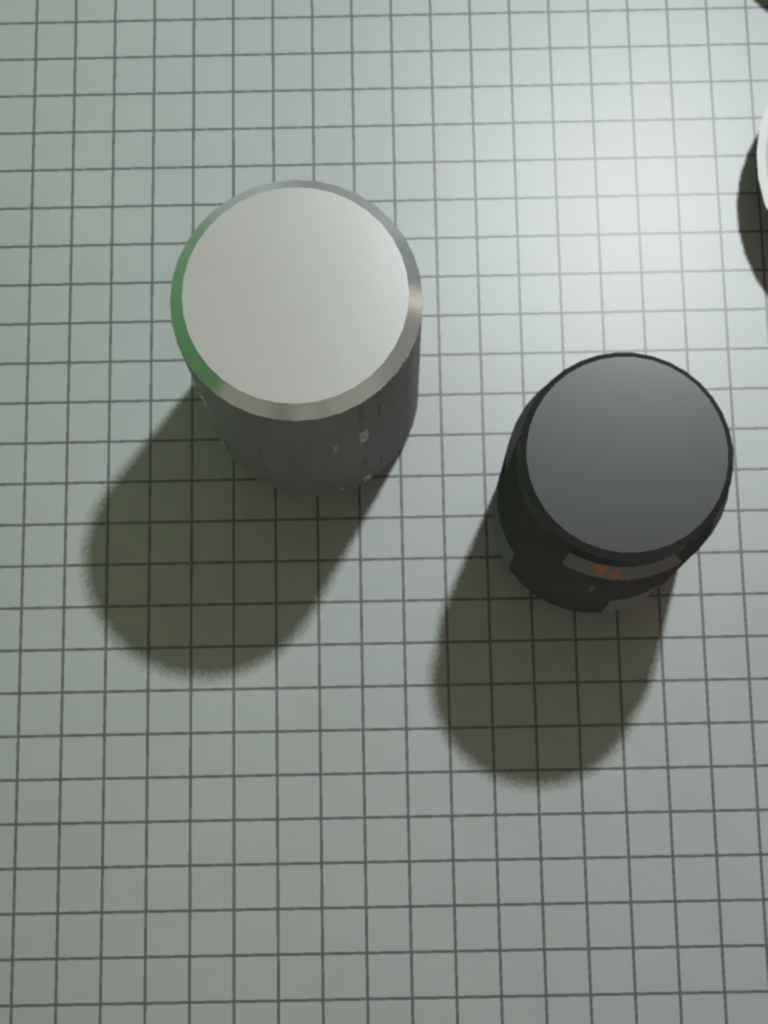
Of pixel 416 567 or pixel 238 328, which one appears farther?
pixel 416 567

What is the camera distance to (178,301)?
1.552 ft

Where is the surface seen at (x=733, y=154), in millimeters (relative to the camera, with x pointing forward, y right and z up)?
(597, 128, 131)

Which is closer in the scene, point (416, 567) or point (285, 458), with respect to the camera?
point (285, 458)

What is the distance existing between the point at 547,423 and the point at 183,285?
11.4 cm

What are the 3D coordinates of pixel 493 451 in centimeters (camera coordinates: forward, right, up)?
(57.5, 3.9, 2.1)

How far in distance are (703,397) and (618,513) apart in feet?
0.14

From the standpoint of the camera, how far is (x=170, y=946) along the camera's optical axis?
542 mm

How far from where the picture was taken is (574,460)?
1.557ft

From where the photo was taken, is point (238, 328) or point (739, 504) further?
point (739, 504)

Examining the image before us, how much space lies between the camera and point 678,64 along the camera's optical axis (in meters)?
0.60

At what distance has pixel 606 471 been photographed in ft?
1.55

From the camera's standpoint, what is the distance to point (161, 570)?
0.57 metres

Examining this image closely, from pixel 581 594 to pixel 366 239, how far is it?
0.443 feet

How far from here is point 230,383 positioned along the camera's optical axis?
0.47 m

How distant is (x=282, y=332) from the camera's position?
1.541ft

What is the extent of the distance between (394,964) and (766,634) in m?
0.17
